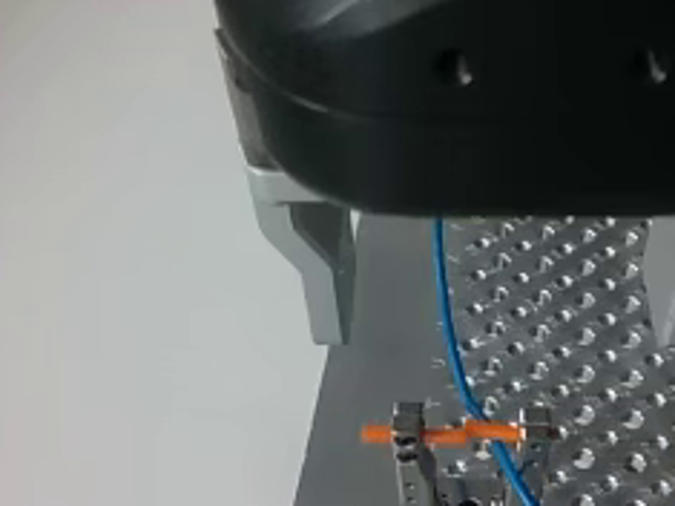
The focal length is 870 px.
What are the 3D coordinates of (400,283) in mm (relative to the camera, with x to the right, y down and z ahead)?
(29, 14, 406)

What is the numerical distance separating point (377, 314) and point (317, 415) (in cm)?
5.6

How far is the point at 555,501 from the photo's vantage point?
32.8 cm

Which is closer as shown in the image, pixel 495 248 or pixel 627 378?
pixel 627 378

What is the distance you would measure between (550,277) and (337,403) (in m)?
0.116

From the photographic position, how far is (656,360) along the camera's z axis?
365 millimetres

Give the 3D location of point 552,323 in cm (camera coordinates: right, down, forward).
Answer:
(9.6, 3.1, 38.1)

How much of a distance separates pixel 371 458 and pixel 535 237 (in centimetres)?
13.8

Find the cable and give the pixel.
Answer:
(446, 326)

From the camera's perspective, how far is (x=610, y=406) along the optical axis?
35.1 centimetres

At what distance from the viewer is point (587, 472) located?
0.333 metres

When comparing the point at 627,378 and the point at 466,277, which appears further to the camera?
the point at 466,277

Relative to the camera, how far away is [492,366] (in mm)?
374

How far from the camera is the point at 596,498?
326mm

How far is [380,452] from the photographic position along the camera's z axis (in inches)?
13.82

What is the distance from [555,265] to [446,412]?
0.307ft

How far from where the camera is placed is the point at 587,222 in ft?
1.368
